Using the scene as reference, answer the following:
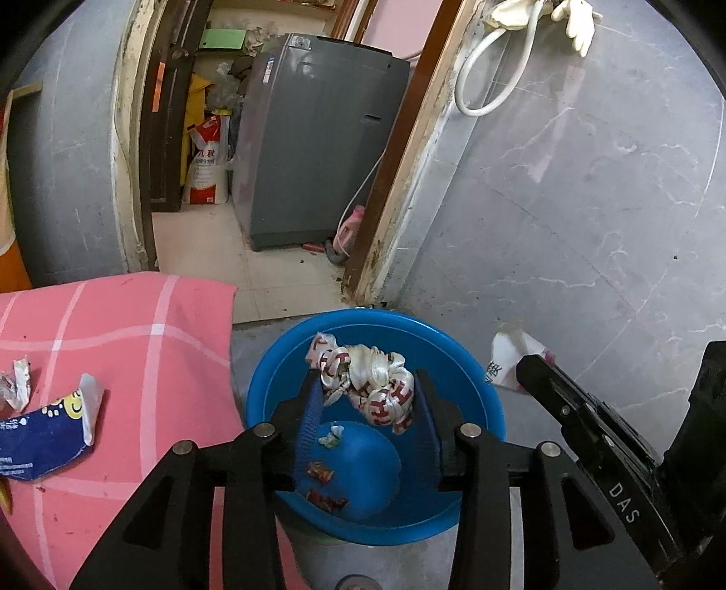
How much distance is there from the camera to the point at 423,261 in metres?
0.873

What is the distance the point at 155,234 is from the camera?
95.6cm

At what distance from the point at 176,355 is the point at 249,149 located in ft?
3.356

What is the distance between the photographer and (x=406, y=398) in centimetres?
10.9

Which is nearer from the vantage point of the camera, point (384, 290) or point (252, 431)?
point (252, 431)

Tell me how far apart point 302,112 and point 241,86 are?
60.3 centimetres

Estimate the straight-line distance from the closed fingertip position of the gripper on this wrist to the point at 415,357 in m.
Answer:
0.242

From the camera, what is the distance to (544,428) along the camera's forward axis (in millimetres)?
523

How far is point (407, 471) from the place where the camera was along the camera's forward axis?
1.410ft

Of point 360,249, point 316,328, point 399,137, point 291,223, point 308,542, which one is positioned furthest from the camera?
point 291,223

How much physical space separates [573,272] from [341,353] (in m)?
0.568

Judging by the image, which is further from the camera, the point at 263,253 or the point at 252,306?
the point at 263,253

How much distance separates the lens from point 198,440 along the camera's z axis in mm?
114

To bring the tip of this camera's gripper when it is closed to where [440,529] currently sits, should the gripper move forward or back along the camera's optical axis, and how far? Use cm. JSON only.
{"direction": "forward", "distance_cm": 4.1}

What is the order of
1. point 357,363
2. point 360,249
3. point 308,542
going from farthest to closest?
1. point 360,249
2. point 308,542
3. point 357,363

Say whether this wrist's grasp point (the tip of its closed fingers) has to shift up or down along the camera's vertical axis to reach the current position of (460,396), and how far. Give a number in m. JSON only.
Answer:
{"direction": "down", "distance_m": 0.078}

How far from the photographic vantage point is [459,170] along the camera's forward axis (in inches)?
27.07

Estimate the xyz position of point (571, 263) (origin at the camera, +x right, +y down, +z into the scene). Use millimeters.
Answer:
(434, -90, 461)

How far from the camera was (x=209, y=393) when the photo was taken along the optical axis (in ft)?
0.475

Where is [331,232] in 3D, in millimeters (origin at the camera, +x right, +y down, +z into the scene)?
(-142, -317, 1170)

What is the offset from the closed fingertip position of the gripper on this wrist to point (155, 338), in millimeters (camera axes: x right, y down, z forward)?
(-133, -14, 10)

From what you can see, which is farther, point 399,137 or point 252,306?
point 252,306

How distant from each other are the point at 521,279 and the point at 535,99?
45.6 centimetres

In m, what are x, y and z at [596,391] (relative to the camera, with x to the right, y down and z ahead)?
(0.493, 0.182, 0.418)

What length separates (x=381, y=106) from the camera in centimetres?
83.7

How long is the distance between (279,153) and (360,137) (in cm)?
30.9

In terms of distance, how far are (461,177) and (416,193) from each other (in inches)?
5.43
